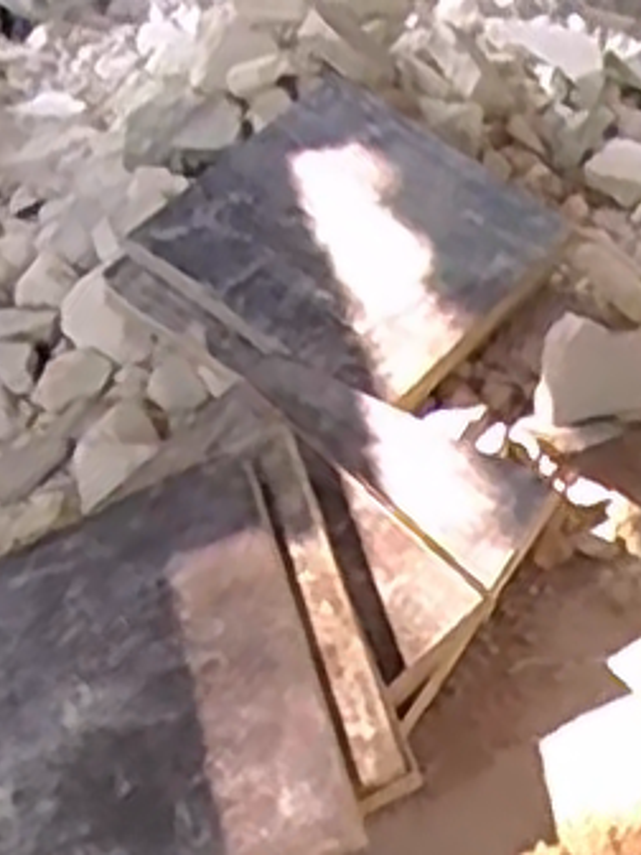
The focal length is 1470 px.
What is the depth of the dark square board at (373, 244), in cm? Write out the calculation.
Edge pixels: (220, 155), (489, 334)
Actual size ≈ 24.5 cm
Apparent size = √((489 − 220)² + (334 − 155)²) = 323 px
Depth = focal length × actual size / apparent size = 1470 × 24.5 / 323 = 111.5 cm
